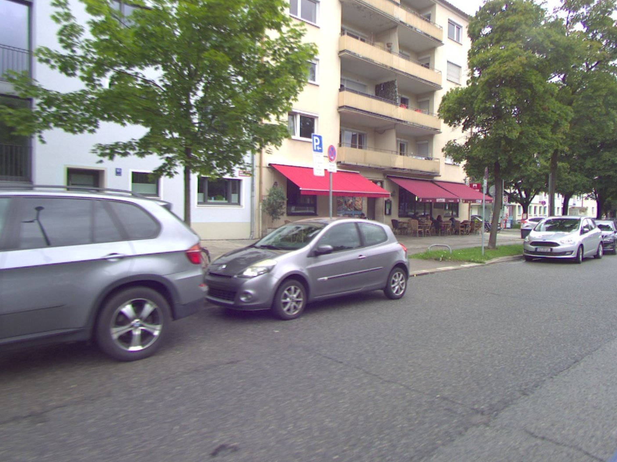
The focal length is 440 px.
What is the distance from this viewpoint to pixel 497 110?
624 inches

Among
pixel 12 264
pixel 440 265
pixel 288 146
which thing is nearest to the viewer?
pixel 12 264

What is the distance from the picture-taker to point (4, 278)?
12.5 ft

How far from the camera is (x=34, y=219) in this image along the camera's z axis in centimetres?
415

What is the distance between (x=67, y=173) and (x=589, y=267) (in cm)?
1650

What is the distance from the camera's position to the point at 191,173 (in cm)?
864

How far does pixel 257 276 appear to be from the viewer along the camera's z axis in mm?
6174

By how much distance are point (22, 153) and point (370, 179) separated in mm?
15079

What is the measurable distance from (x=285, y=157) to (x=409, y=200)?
42.3 ft

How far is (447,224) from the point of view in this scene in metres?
26.5

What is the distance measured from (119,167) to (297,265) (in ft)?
35.4

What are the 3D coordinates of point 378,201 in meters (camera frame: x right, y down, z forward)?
(4.04, -1.64, 25.28)

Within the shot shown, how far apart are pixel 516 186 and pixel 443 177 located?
2895cm

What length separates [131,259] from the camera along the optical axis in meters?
4.55

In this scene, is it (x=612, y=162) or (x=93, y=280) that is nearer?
(x=93, y=280)

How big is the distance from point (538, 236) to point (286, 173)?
9.78m

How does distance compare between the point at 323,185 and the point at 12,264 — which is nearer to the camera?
the point at 12,264

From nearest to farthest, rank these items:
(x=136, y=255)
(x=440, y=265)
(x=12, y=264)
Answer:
(x=12, y=264) → (x=136, y=255) → (x=440, y=265)

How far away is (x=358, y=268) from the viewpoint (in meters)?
7.31

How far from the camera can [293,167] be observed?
19.7 meters

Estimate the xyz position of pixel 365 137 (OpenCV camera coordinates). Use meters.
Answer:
(3.35, -5.33, 25.74)

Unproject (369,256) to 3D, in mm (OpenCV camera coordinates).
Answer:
(1051, 416, 7556)

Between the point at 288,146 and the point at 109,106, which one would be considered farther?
the point at 288,146
